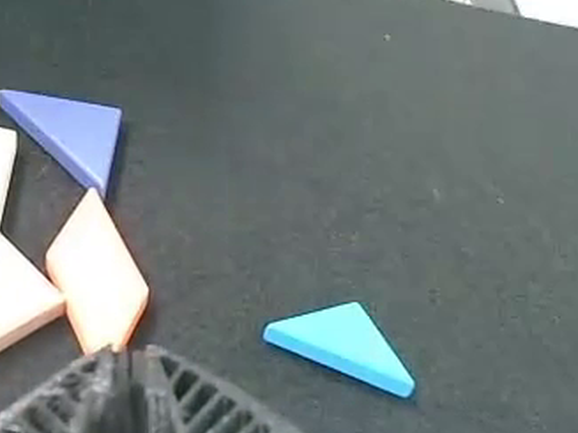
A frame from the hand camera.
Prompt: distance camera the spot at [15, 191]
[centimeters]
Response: 27.5 centimeters

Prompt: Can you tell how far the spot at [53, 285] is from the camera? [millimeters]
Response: 242 millimeters

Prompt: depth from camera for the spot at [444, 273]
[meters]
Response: 0.310 meters

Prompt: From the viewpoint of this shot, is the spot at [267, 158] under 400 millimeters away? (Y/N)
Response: Y

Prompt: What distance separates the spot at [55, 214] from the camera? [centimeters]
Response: 27.2 centimeters

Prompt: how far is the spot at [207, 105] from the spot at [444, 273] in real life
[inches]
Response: 4.8 inches

